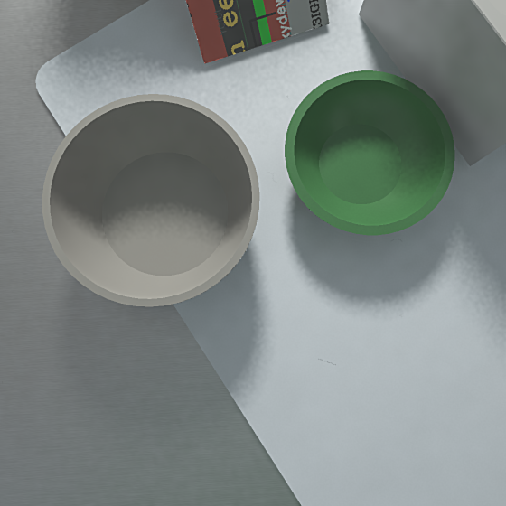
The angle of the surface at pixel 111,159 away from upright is 33 deg.
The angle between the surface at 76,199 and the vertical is 23 deg.
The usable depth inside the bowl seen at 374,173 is 2 centimeters.
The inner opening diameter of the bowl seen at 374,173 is 8 centimeters.
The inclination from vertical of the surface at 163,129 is 26 deg.
